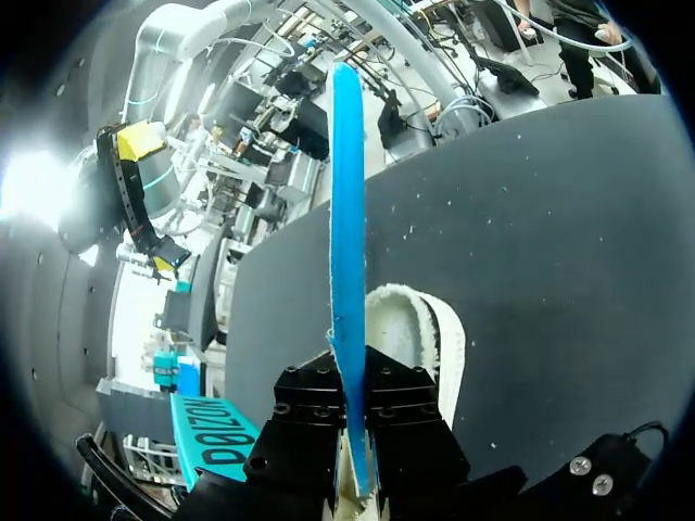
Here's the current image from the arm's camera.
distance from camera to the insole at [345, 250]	7.0 cm
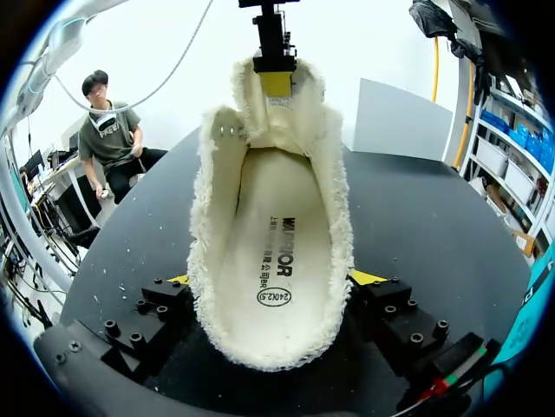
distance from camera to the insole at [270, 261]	10.8 cm
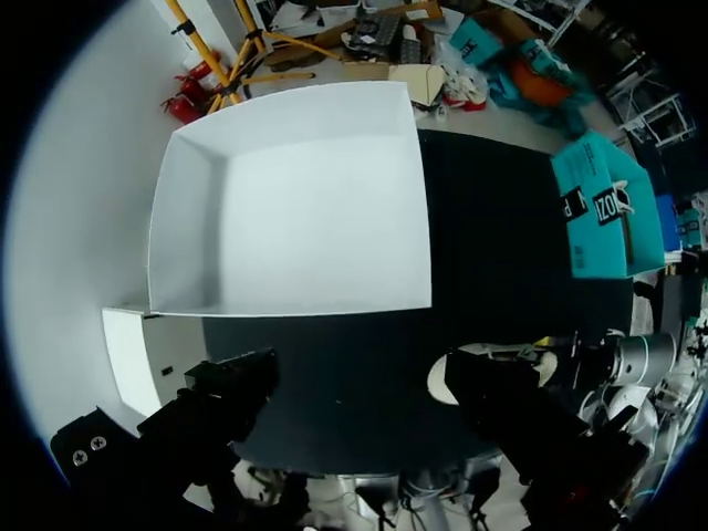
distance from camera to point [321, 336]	36.6 cm
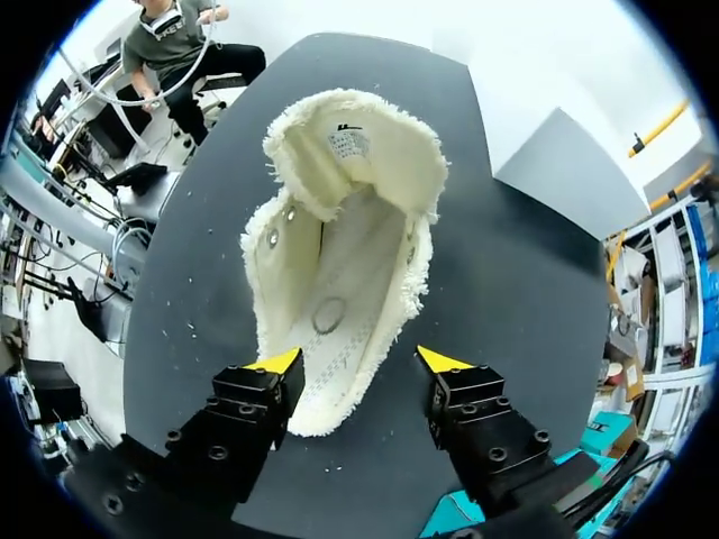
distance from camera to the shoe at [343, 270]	19.7 cm
